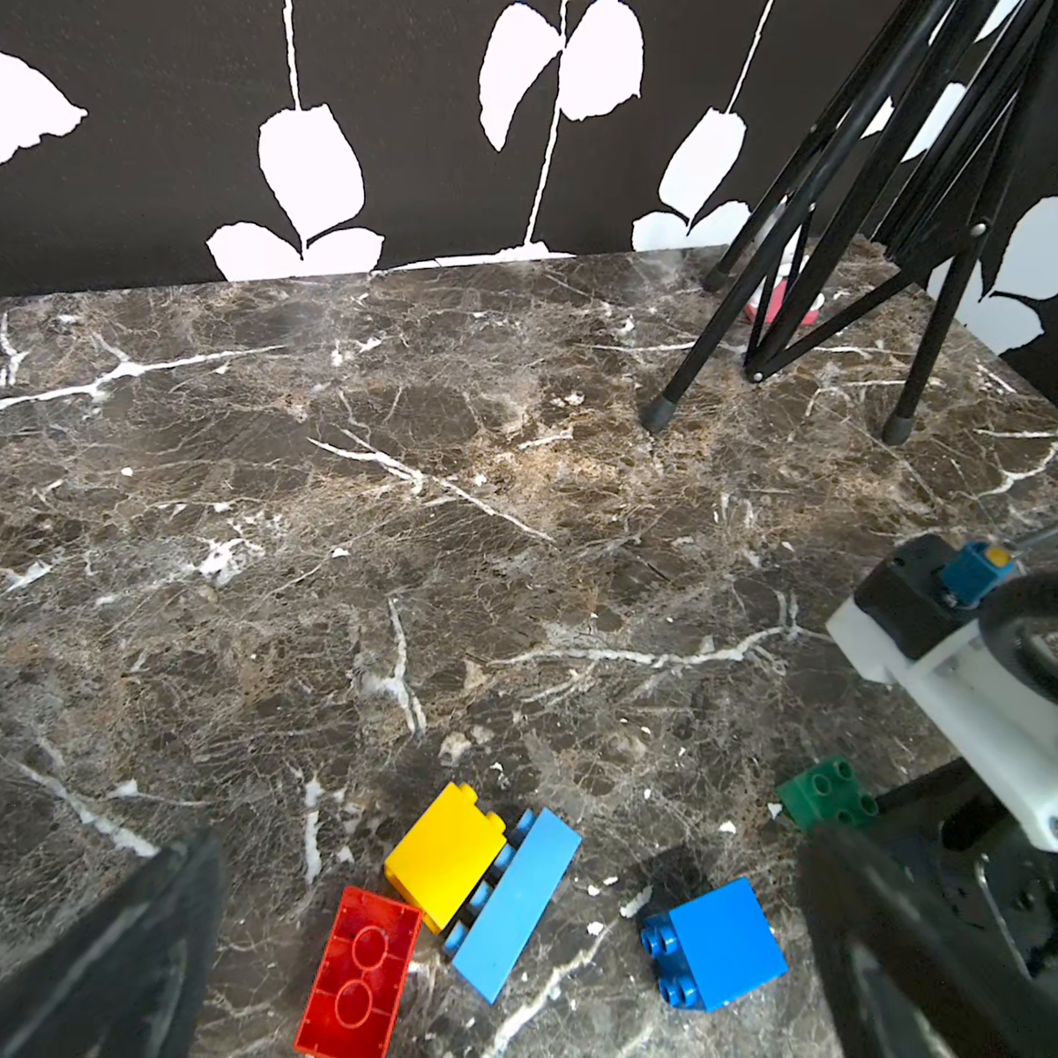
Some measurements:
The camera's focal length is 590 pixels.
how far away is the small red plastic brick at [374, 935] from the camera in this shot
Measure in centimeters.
Around 22.8 centimeters.
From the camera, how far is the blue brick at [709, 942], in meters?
Around 0.231 meters.
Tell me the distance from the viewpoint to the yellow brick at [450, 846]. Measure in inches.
Around 9.3 inches.
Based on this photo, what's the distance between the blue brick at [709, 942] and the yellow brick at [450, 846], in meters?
Around 0.106 meters.
